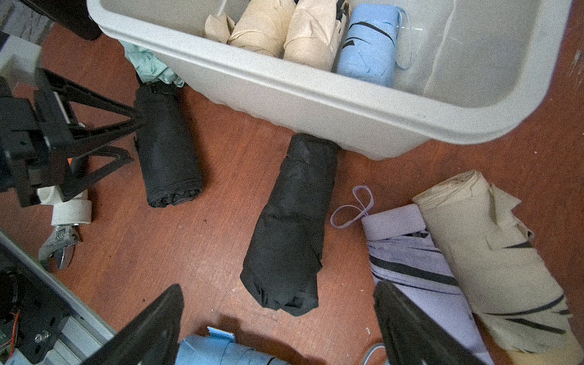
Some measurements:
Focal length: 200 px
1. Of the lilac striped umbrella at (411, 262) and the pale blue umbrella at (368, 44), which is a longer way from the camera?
pale blue umbrella
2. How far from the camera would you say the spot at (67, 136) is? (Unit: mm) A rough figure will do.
173
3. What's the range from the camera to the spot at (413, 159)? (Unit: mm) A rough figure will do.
232
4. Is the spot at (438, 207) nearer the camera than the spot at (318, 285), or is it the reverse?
spot at (438, 207)
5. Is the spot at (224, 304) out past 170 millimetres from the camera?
yes
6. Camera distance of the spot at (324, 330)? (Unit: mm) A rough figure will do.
218
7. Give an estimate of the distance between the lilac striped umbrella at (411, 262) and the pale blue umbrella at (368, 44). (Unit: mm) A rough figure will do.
211
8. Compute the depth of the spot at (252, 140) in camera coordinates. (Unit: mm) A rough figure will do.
270
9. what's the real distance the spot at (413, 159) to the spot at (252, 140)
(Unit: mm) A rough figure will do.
194
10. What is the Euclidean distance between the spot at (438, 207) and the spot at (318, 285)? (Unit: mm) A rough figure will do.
140
